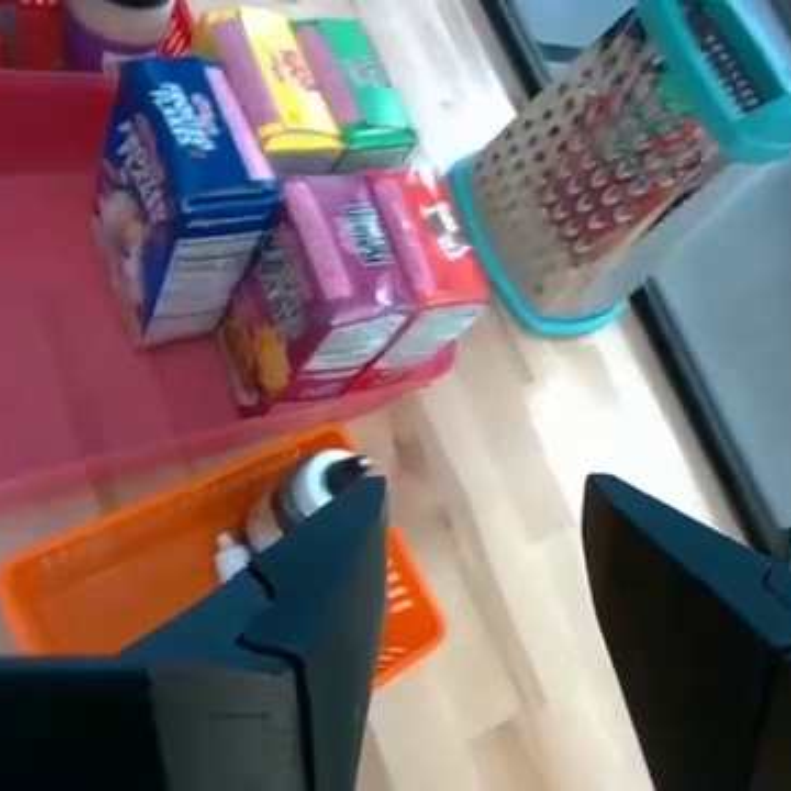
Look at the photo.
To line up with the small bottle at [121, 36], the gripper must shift left.
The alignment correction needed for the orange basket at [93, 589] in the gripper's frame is 160 millimetres left and 135 millimetres down.
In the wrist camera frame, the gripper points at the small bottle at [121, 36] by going up.
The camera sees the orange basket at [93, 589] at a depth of 311 millimetres.
